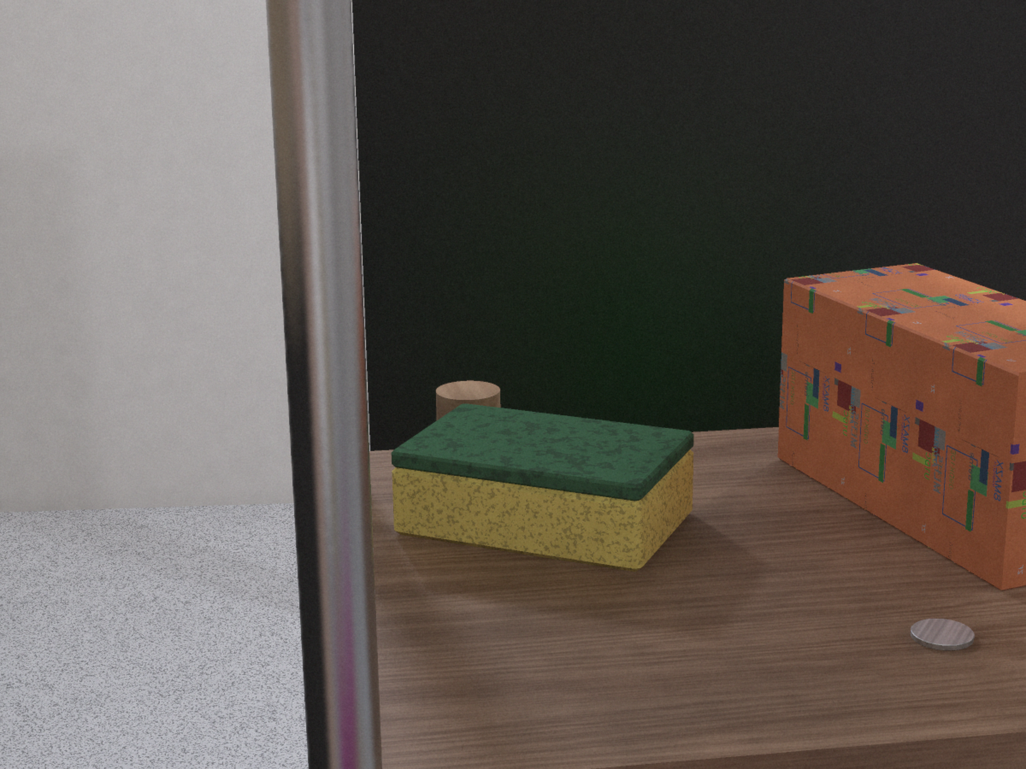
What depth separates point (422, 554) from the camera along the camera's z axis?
0.585 meters

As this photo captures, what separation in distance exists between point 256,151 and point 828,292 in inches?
119.27

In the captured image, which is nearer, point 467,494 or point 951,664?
point 951,664

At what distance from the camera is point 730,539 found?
595mm

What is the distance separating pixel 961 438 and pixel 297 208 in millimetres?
273

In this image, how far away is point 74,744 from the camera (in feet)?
9.024

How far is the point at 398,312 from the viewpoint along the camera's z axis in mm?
1266

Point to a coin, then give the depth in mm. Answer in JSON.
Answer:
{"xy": [942, 634], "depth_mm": 515}

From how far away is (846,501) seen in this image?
62.8cm

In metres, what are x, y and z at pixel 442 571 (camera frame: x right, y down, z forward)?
(-0.024, 0.064, 0.571)

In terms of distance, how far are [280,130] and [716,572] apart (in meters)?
0.255

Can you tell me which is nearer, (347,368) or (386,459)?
(347,368)

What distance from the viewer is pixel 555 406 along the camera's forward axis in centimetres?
129.1

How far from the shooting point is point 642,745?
45.6 cm

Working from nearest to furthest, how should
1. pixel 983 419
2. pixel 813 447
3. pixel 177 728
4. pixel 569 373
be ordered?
pixel 983 419, pixel 813 447, pixel 569 373, pixel 177 728

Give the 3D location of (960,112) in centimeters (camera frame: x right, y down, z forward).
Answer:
(33.0, -20.1, 122.8)

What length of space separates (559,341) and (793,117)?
0.241 m

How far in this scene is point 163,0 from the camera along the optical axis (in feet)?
11.304
